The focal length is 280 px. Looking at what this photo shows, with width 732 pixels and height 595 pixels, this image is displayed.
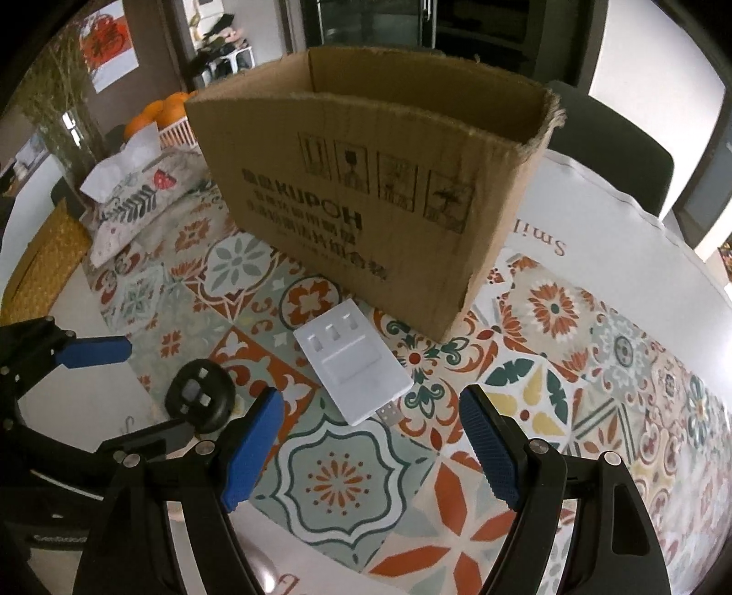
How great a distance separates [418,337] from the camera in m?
0.202

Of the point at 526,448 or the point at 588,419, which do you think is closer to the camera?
the point at 526,448

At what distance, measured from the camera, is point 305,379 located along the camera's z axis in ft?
0.624

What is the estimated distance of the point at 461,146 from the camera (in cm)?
7.1

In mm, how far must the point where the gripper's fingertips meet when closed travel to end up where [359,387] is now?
42

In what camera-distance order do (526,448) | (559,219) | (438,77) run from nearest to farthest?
(526,448), (438,77), (559,219)

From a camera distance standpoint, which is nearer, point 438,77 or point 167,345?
point 438,77

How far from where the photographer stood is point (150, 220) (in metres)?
0.286

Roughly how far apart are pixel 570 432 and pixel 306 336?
0.208 meters

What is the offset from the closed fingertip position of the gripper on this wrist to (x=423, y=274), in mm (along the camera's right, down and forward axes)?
(25, -57, 9)

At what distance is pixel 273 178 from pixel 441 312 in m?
0.127

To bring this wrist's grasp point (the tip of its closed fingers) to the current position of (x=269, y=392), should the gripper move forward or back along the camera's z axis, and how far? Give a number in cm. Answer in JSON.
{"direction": "back", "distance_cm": 2.2}

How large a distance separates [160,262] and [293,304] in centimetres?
18.9

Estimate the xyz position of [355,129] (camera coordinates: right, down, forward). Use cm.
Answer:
(-0.6, -6.9, 8.8)

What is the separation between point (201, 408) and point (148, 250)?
24.6 centimetres

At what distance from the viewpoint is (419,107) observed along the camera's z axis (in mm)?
190

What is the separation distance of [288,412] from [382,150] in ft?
0.544

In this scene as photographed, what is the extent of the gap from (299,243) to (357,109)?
0.130 m

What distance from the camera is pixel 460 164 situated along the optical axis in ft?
0.252

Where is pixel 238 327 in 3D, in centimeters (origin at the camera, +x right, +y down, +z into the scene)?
(-10.7, 1.0, 21.1)

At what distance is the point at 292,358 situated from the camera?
0.649ft

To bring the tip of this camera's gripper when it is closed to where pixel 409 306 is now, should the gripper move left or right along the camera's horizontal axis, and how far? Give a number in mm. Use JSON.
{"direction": "right", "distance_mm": 23}

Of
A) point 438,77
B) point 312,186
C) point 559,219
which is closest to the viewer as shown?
point 312,186

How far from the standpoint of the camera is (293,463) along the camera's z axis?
0.533 feet

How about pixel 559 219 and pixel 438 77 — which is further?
pixel 559 219

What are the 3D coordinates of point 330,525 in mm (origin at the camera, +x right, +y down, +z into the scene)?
(-26, 134, 142)

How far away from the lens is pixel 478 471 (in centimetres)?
15.5
